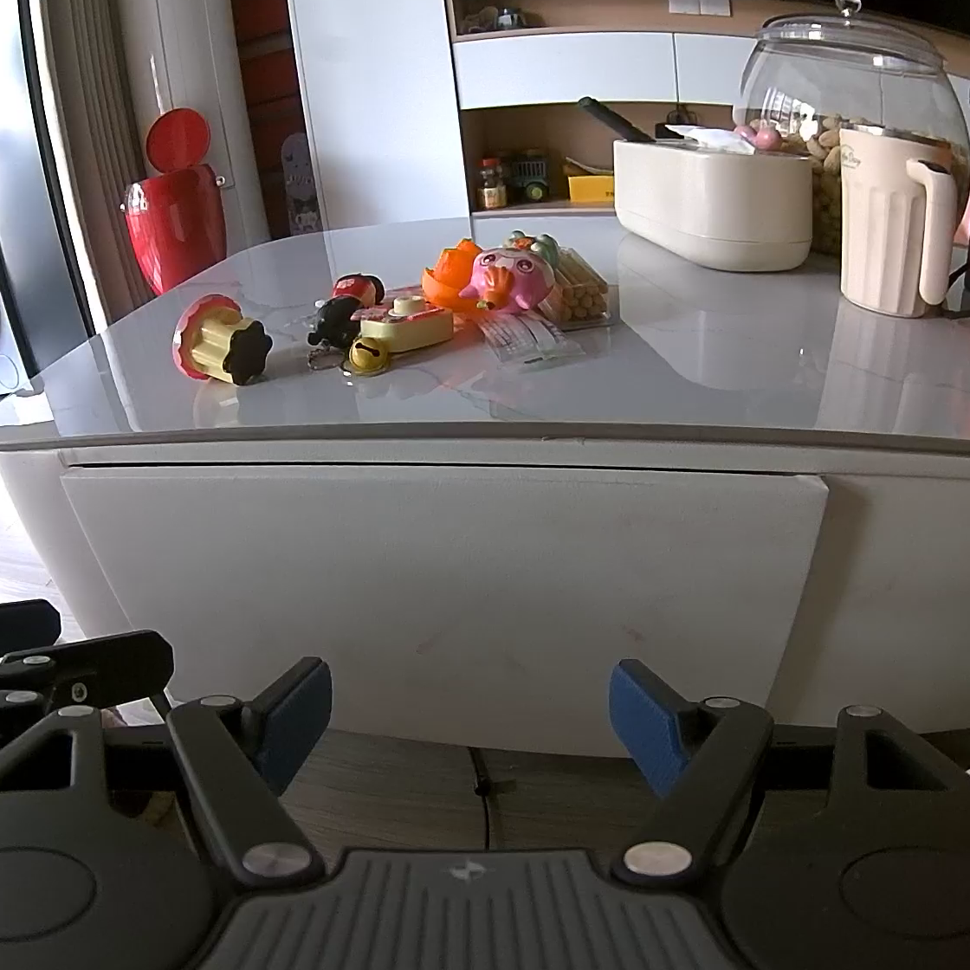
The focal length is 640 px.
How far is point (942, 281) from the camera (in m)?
0.349
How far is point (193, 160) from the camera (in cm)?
157.7
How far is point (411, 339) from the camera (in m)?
0.395
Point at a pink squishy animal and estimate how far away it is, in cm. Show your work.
Position in the image: (506, 277)
Edges: (473, 266), (550, 293)
Apparent size = √((550 − 473)² + (293 − 266)²) = 82 px
Physical size ≈ 5.3 cm
Depth = focal length × physical size / apparent size = 640 × 5.3 / 82 = 41.4 cm
